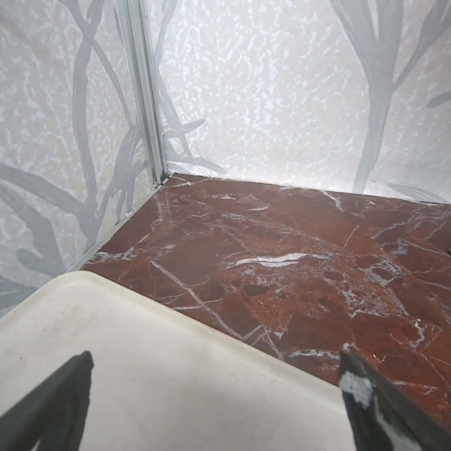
<question>Give the distance from the end effector fingertips to the beige tray seen at (186, 389).</question>
<answer>11.6 cm</answer>
